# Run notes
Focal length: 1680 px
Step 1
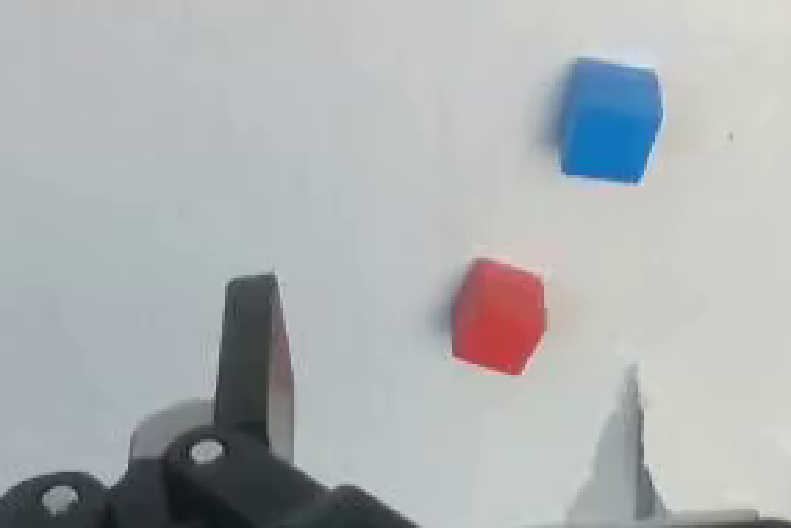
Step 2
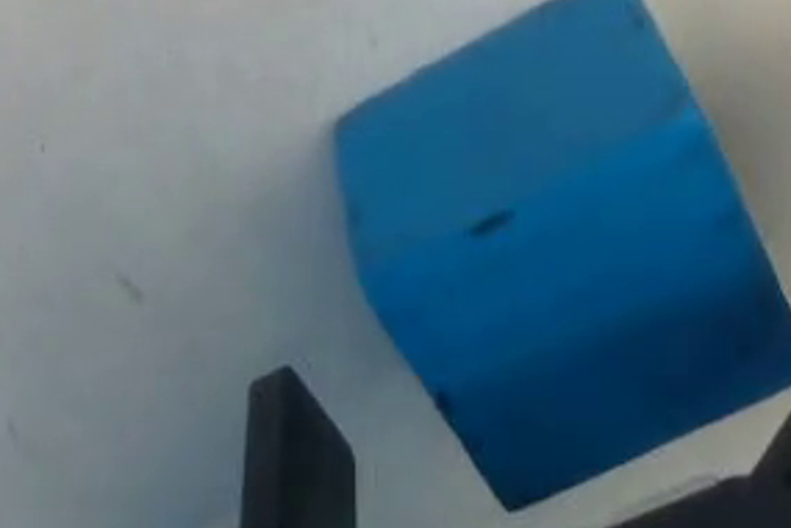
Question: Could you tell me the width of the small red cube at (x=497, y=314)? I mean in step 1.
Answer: ~3.6 cm

